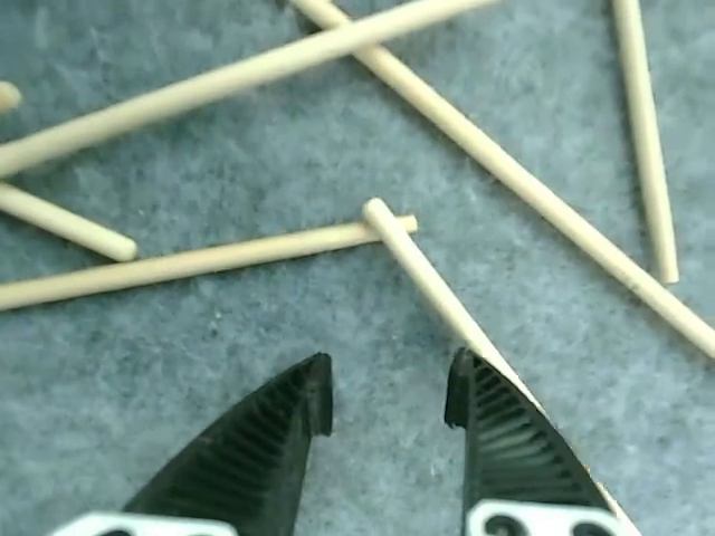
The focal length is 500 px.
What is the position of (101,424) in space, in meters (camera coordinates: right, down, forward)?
(-0.063, 0.036, 0.118)

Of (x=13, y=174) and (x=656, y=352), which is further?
(x=656, y=352)

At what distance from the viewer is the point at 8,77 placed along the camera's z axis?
4.38 inches

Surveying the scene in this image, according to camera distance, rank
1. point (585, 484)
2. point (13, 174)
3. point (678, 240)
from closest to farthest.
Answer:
point (585, 484) < point (13, 174) < point (678, 240)

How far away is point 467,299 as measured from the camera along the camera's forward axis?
12.8 cm

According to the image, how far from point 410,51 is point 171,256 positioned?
0.07 meters

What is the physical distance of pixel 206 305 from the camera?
120 mm

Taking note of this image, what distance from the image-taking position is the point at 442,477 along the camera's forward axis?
130 mm

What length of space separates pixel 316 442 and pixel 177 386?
36 millimetres

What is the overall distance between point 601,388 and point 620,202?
0.05 m

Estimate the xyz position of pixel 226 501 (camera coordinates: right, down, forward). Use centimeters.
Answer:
(-2.3, 3.7, 8.1)

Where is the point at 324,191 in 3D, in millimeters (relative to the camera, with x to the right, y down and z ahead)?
(-11, -19, 122)

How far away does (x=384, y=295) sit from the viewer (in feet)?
0.41

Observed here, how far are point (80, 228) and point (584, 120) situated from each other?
0.12 m

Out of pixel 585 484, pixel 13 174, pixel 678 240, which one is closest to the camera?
pixel 585 484

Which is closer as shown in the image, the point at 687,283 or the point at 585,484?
the point at 585,484

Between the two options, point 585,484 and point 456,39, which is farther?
point 456,39

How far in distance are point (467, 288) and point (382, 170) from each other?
0.04 meters

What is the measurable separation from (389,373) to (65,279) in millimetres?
77

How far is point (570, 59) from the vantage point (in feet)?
0.42

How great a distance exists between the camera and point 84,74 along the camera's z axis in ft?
0.37

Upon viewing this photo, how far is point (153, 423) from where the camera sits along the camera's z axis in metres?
0.12

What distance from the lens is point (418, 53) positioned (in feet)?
0.40
